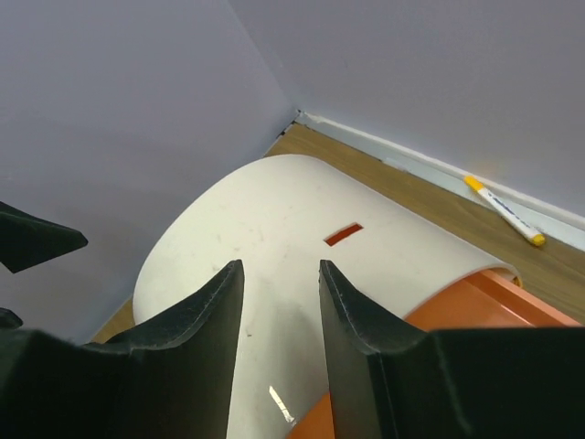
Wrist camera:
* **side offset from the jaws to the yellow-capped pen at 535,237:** Right: 10 inches
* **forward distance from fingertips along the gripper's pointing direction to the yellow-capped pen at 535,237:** 6 inches
